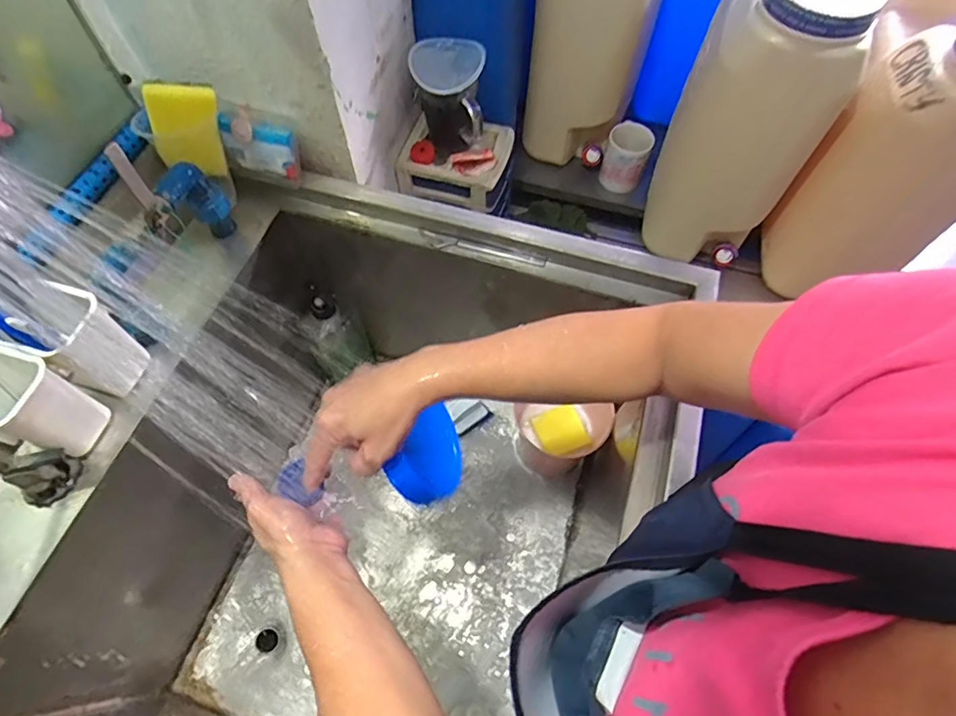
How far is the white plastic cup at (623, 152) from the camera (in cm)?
97.3
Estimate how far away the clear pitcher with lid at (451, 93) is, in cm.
77.5
